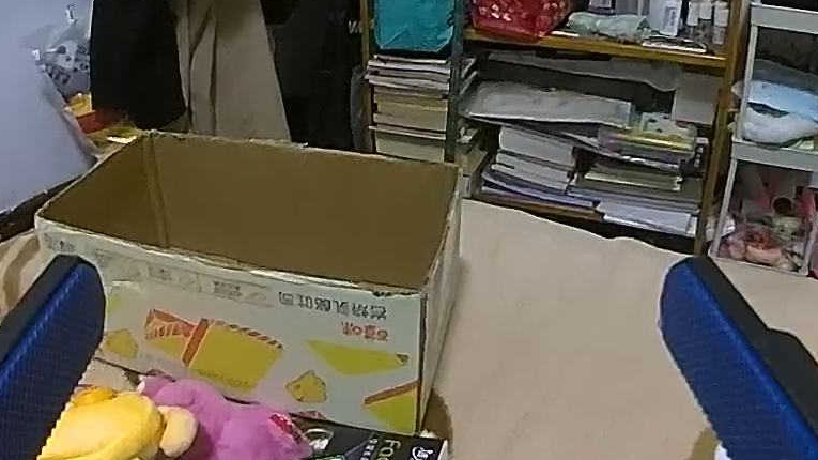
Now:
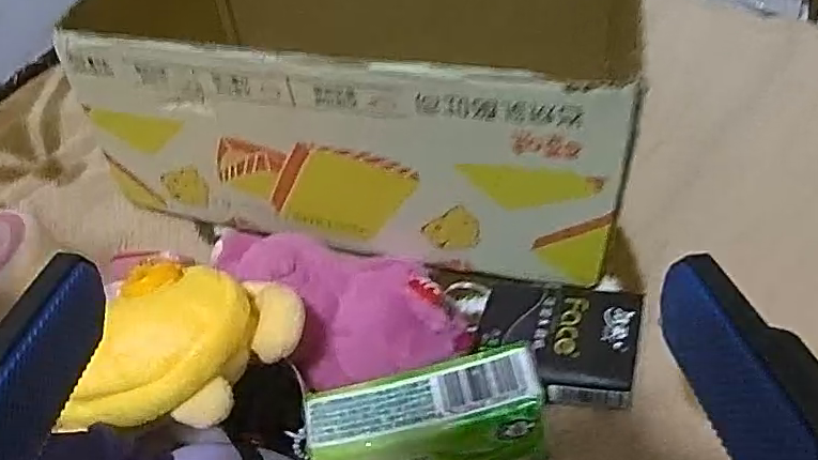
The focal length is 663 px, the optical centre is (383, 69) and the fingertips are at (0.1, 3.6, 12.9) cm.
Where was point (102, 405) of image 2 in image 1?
out of view
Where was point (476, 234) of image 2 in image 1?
[324, 393]
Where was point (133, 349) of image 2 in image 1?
[78, 433]
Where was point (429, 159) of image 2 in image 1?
[289, 336]
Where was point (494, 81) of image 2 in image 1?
[327, 287]
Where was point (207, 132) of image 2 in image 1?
[140, 304]
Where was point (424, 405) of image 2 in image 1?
out of view
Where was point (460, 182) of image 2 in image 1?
[310, 353]
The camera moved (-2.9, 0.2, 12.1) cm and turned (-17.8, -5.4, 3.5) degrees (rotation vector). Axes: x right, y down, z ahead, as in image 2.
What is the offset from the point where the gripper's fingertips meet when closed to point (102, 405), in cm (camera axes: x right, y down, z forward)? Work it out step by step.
In image 1: out of view, so can't triangulate
Estimated depth ≈ 17.5 cm
Right of the camera ≈ -8.8 cm
Down from the camera ≈ 10.5 cm
Offset = (right, down, depth) − fingertips = (-8.8, 10.5, 17.5) − (0.1, 3.6, 12.9) = (-8.9, 6.9, 4.6) cm
Would closing now pinch that exact spot? no
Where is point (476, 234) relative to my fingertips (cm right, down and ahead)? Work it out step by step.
In image 1: (324, 393)
Lens distortion: too large to triangulate
Estimated depth ≈ 26.1 cm
Right of the camera ≈ 3.8 cm
Down from the camera ≈ 6.7 cm
Offset = (right, down, depth) − fingertips = (3.8, 6.7, 26.1) − (0.1, 3.6, 12.9) = (3.7, 3.1, 13.2) cm
Would closing now pinch that exact spot? no
